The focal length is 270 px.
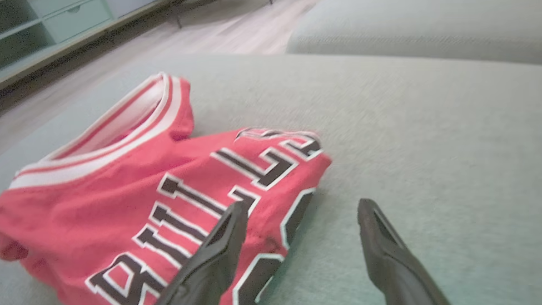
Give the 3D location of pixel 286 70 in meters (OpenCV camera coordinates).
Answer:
(0.021, -0.109, 0.383)

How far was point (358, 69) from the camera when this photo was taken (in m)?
0.339

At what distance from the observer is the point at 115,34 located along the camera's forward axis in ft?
8.061

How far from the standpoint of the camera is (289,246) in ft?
0.565

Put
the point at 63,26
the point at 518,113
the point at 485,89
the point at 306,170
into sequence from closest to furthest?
the point at 306,170 < the point at 518,113 < the point at 485,89 < the point at 63,26

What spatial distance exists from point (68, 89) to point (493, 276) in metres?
2.089

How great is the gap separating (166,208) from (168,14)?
2.917m

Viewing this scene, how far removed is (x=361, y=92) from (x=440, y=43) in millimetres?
306

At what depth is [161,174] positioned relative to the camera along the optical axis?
0.175 metres

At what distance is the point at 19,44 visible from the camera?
178.2cm

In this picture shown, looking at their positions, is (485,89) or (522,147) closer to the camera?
(522,147)

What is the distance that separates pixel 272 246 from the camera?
0.505ft

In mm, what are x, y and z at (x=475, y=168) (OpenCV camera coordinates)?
(143, 11, 178)

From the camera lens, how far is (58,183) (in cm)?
18.9

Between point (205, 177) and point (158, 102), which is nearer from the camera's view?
point (205, 177)

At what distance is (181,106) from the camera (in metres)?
0.257

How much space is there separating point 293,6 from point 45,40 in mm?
1622

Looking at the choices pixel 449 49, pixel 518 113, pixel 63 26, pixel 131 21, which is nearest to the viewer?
pixel 518 113

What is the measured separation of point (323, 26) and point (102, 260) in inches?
23.12

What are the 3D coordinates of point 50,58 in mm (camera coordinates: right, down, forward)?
(-1372, -582, 1876)

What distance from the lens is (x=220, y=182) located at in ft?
0.563

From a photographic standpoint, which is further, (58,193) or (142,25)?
(142,25)

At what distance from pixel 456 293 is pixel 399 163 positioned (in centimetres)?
9.8
